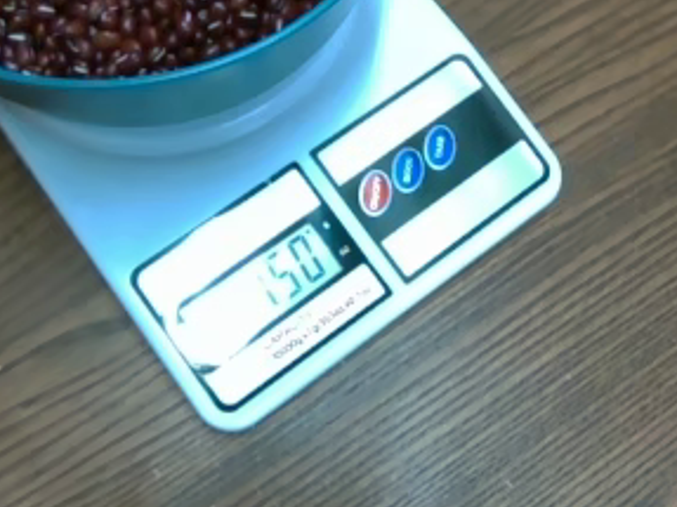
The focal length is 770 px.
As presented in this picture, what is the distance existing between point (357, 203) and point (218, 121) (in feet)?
0.18

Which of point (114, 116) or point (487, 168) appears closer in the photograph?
point (114, 116)

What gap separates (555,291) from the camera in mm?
276

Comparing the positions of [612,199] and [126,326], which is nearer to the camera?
[126,326]

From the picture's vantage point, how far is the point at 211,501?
9.83 inches

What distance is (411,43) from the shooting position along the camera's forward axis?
0.27 meters

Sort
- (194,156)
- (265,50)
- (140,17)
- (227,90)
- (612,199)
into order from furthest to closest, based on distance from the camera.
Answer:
1. (612,199)
2. (194,156)
3. (140,17)
4. (227,90)
5. (265,50)

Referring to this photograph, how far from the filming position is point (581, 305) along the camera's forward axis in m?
0.28

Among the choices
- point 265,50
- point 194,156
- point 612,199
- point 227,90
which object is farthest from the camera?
point 612,199

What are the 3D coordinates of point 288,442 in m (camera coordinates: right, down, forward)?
(-0.017, 0.063, 0.256)

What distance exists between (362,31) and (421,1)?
2.6cm

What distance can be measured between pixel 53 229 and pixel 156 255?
4.8 centimetres

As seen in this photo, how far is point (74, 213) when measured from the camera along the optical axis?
9.85 inches

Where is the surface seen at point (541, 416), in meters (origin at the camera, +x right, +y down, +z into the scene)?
(0.070, 0.056, 0.264)

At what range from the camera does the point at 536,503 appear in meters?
0.26

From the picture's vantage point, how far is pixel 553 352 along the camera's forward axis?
0.27m

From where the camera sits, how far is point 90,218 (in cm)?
25.0

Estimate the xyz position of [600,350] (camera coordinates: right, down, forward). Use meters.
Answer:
(0.092, 0.034, 0.271)

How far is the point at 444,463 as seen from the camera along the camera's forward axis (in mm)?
257

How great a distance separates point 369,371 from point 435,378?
23 mm

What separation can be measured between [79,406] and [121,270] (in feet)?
0.16

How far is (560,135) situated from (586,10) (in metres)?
0.06
